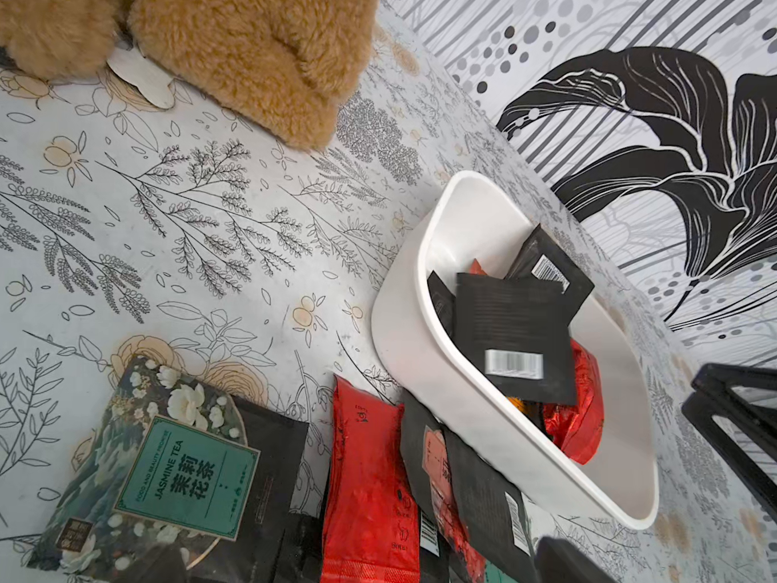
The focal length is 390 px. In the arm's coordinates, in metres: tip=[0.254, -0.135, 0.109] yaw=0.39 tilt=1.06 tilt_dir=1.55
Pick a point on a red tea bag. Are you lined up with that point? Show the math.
Red tea bag: at (371, 518)
Spot straight below the gripper: (225, 551)
Offset right in the image ≈ 0.059 m
Offset up in the image ≈ 0.012 m
Image right, in the arm's axes = (cos(yaw), sin(yaw)) = (cos(0.39), sin(0.39)) = (0.925, 0.380)
Image up, in the arm's axes = (-sin(yaw), cos(yaw)) = (-0.380, 0.925)
Move = offset right × image right + offset up × image up = 0.059 × (0.925, 0.380) + 0.012 × (-0.380, 0.925) = (0.050, 0.034) m
Target = tip + move = (0.254, -0.135) + (0.050, 0.034) = (0.304, -0.101) m
Distance to move = √(0.050² + 0.034²) = 0.060 m
Lined up (within 0.02 m)? 0.060 ≥ 0.02, so no
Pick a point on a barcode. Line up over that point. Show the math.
Barcode: at (508, 363)
Spot straight below the gripper: (225, 551)
Offset right in the image ≈ 0.150 m
Offset up in the image ≈ 0.097 m
Image right, in the arm's axes = (cos(yaw), sin(yaw)) = (cos(0.39), sin(0.39)) = (0.925, 0.380)
Image up, in the arm's axes = (-sin(yaw), cos(yaw)) = (-0.380, 0.925)
Move = offset right × image right + offset up × image up = 0.150 × (0.925, 0.380) + 0.097 × (-0.380, 0.925) = (0.102, 0.147) m
Target = tip + move = (0.254, -0.135) + (0.102, 0.147) = (0.356, 0.012) m
Distance to move = √(0.102² + 0.147²) = 0.179 m
Lined up already (within 0.02 m)? 0.179 ≥ 0.02, so no
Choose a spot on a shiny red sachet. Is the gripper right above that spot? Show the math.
Shiny red sachet: at (572, 423)
Spot straight below the gripper: (225, 551)
Offset right in the image ≈ 0.197 m
Offset up in the image ≈ 0.066 m
Image right, in the arm's axes = (cos(yaw), sin(yaw)) = (cos(0.39), sin(0.39)) = (0.925, 0.380)
Image up, in the arm's axes = (-sin(yaw), cos(yaw)) = (-0.380, 0.925)
Move = offset right × image right + offset up × image up = 0.197 × (0.925, 0.380) + 0.066 × (-0.380, 0.925) = (0.157, 0.136) m
Target = tip + move = (0.254, -0.135) + (0.157, 0.136) = (0.411, 0.001) m
Distance to move = √(0.157² + 0.136²) = 0.208 m
Lined up (within 0.02 m)? 0.208 ≥ 0.02, so no
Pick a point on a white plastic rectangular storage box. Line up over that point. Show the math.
White plastic rectangular storage box: at (473, 226)
Spot straight below the gripper: (225, 551)
Offset right in the image ≈ 0.159 m
Offset up in the image ≈ 0.215 m
Image right, in the arm's axes = (cos(yaw), sin(yaw)) = (cos(0.39), sin(0.39)) = (0.925, 0.380)
Image up, in the arm's axes = (-sin(yaw), cos(yaw)) = (-0.380, 0.925)
Move = offset right × image right + offset up × image up = 0.159 × (0.925, 0.380) + 0.215 × (-0.380, 0.925) = (0.065, 0.259) m
Target = tip + move = (0.254, -0.135) + (0.065, 0.259) = (0.319, 0.124) m
Distance to move = √(0.065² + 0.259²) = 0.267 m
Lined up already (within 0.02 m)? 0.267 ≥ 0.02, so no
